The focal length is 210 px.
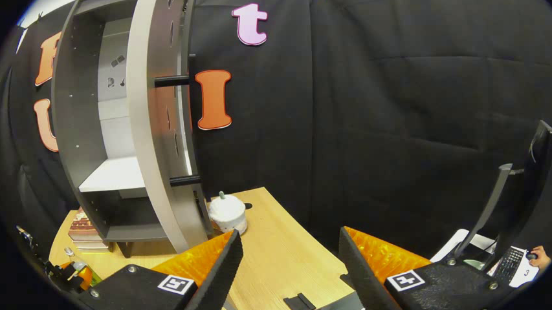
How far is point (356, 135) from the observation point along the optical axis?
1019mm

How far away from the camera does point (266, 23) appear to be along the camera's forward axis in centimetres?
99.4

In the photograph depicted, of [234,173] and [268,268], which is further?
[234,173]

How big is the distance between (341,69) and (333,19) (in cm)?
39.8

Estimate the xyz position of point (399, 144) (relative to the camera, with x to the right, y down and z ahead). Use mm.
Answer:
(548, -41, 803)

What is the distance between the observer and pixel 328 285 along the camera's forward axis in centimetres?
47.8

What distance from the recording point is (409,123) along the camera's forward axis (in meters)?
0.741

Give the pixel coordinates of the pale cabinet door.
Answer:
(156, 95)

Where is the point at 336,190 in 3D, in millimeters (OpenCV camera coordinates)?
(365, 252, 1200)

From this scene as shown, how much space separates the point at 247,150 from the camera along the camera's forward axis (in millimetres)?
1180

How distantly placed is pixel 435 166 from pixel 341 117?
1.960 feet

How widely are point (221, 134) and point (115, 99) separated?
64.4 cm

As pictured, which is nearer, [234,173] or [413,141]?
[413,141]

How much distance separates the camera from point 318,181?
1.335 m

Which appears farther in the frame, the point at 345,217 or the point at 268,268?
the point at 345,217

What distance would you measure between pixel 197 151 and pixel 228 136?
0.192 m

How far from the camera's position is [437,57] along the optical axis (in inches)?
21.41

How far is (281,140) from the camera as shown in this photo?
4.134ft
